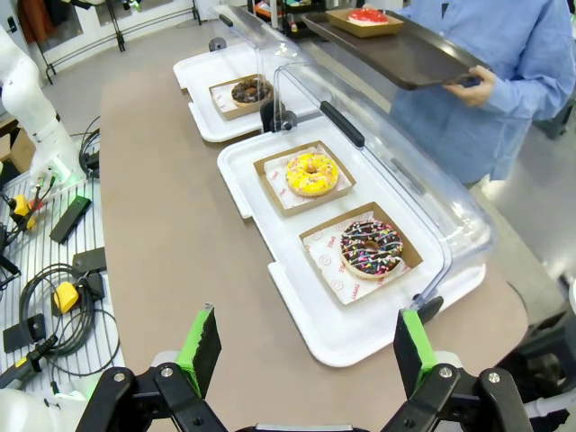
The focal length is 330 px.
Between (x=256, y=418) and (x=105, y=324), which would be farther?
(x=105, y=324)

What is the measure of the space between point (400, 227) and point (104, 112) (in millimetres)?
831

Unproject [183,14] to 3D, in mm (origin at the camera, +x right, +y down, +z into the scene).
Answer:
(-1266, -2515, 3206)

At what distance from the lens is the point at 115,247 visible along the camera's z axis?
528mm

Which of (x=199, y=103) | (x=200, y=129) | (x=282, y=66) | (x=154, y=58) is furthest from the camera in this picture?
(x=154, y=58)

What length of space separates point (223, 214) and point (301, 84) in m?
0.254

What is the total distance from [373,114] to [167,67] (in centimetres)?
79.4

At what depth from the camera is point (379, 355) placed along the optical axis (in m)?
0.404

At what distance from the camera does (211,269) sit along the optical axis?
0.496m

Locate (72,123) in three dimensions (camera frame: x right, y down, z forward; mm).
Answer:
(-1779, -825, 2178)

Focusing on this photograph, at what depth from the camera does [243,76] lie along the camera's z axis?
81.3cm

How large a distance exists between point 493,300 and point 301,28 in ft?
9.815

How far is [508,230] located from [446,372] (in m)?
1.909

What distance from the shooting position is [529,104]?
1.550 feet

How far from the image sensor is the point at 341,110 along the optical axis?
1.331ft

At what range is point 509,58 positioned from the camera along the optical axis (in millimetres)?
504

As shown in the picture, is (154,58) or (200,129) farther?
(154,58)

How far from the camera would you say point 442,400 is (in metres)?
0.077

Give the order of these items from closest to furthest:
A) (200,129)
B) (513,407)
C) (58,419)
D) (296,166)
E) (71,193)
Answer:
(513,407) < (58,419) < (296,166) < (200,129) < (71,193)

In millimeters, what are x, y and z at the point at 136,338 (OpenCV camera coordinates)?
(-228, 173, 431)

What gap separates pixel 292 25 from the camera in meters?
2.577

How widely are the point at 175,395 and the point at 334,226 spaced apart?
441 millimetres

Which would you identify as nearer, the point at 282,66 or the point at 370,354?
the point at 370,354
